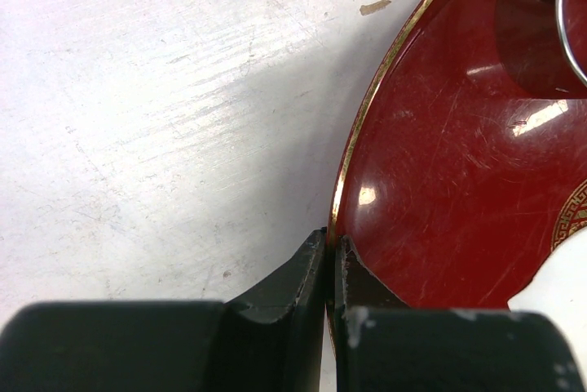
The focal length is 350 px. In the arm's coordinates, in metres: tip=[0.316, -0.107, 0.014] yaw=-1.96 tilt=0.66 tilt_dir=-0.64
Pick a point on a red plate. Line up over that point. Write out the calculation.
Red plate: at (486, 167)
Spot straight below the gripper: (329, 236)
Offset right in the picture ≈ 0.072 m
Offset up in the picture ≈ 0.030 m
Picture right, in the arm's axes = (cos(yaw), sin(yaw)) = (cos(-1.96), sin(-1.96)) = (-0.379, -0.925)
Picture up, in the arm's axes = (-sin(yaw), cos(yaw)) = (0.925, -0.379)
Move = offset right × picture right + offset up × picture up = 0.072 × (-0.379, -0.925) + 0.030 × (0.925, -0.379) = (0.000, -0.078) m
Goal = tip + move = (0.316, -0.107) + (0.000, -0.078) = (0.316, -0.185) m
Distance to move = √(0.000² + (-0.078)²) = 0.078 m
Lined up before moving (within 0.02 m)? 0.078 ≥ 0.02, so no
